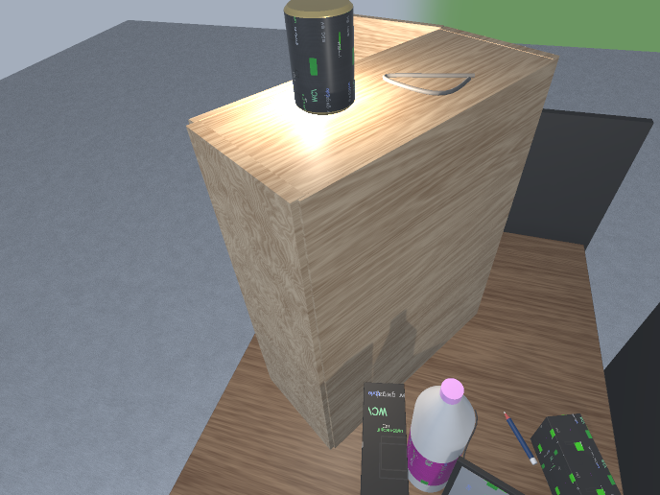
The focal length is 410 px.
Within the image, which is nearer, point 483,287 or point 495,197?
point 495,197

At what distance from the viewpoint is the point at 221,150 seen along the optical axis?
439 millimetres

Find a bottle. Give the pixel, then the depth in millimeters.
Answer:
(438,435), 566 millimeters

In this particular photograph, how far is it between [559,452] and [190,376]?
1364 mm

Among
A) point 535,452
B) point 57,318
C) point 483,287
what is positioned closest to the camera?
point 535,452

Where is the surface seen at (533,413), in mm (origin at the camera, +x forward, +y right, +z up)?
(814, 414, -338)

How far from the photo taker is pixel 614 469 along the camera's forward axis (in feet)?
2.405

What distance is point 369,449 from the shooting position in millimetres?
518

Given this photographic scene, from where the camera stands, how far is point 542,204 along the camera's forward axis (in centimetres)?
109.4

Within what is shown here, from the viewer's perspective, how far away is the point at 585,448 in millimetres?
667

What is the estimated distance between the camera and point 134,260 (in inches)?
84.22

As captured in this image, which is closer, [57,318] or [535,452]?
[535,452]

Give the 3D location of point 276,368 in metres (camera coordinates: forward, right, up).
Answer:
(0.797, -0.103, -0.235)

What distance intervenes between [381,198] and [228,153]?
0.171 m

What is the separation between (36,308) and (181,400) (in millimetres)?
932

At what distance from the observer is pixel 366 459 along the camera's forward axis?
0.510 metres

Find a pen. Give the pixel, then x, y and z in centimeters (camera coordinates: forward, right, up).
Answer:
(521, 439), at (77.2, 36.8, -36.9)

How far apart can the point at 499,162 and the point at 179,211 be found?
6.958 ft

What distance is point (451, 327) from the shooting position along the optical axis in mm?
908

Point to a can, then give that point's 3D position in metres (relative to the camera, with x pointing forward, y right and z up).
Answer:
[321,52], at (0.430, -0.008, 0.206)
